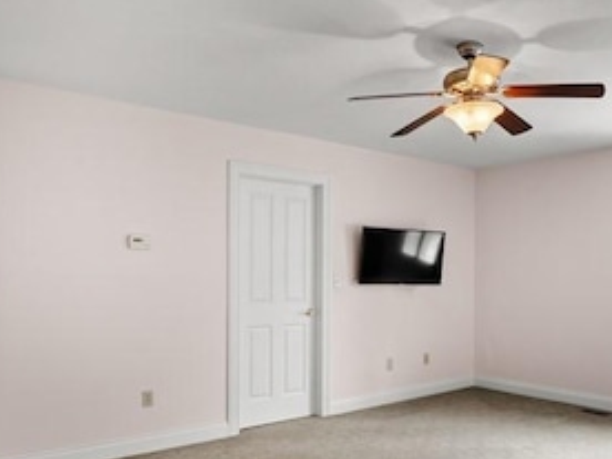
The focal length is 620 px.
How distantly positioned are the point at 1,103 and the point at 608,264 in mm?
4951

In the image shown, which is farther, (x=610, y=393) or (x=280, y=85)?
(x=610, y=393)

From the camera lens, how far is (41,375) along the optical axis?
4.35 meters

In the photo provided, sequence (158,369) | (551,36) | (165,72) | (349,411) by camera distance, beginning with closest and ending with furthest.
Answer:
(551,36)
(165,72)
(158,369)
(349,411)

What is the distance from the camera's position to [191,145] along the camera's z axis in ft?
16.6

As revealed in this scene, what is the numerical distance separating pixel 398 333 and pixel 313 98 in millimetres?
2782

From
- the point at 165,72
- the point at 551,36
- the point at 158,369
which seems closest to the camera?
the point at 551,36

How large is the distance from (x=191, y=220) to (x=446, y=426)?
2.67 meters

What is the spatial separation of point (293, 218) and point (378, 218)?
2.98ft

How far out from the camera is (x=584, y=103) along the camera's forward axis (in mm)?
4129

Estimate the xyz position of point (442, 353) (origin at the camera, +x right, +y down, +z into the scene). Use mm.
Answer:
(1511, 1366, 6555)

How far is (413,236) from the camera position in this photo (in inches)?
241

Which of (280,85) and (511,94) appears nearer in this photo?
(511,94)

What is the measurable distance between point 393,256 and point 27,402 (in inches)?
128

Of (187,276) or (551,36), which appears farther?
(187,276)

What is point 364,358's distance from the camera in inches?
234

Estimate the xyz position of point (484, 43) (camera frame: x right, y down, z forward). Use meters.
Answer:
(0.95, -0.97, 3.21)

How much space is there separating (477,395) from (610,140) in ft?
9.50

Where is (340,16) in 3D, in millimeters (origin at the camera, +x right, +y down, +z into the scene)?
(187, -993, 3030)

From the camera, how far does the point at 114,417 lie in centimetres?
459

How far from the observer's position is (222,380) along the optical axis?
16.7ft

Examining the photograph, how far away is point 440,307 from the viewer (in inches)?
259

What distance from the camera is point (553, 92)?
9.80ft
